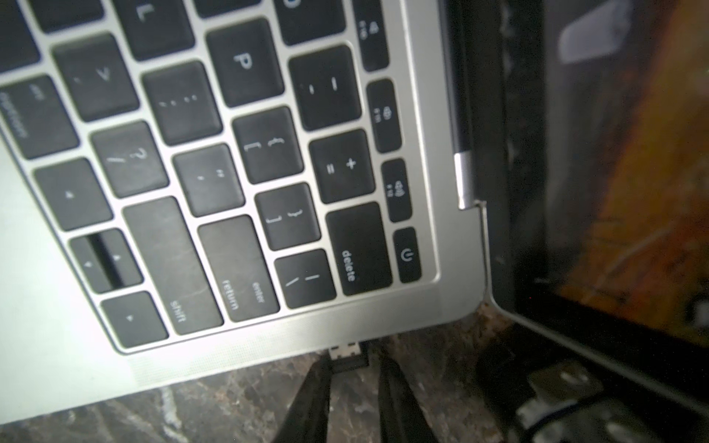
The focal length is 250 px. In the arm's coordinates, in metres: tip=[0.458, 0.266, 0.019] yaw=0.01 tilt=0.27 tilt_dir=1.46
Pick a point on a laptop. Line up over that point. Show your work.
Laptop: pixel (259, 200)
Spot straight below the gripper: (352, 369)
Offset right in the picture ≈ -0.027 m
Offset up in the picture ≈ 0.061 m
Picture right, in the arm's axes = (cos(yaw), sin(yaw)) = (cos(0.01), sin(0.01)) = (1.000, 0.010)
Picture up, in the arm's axes = (-sin(yaw), cos(yaw)) = (-0.010, 1.000)
Move = offset right × picture right + offset up × picture up = -0.027 × (1.000, 0.010) + 0.061 × (-0.010, 1.000) = (-0.028, 0.061) m
New position = tip + move = (0.458, 0.266) + (-0.028, 0.061) = (0.430, 0.327) m
Length of the move = √((-0.028)² + 0.061²) = 0.067 m
Lined up already (within 0.02 m)? 0.067 ≥ 0.02, so no
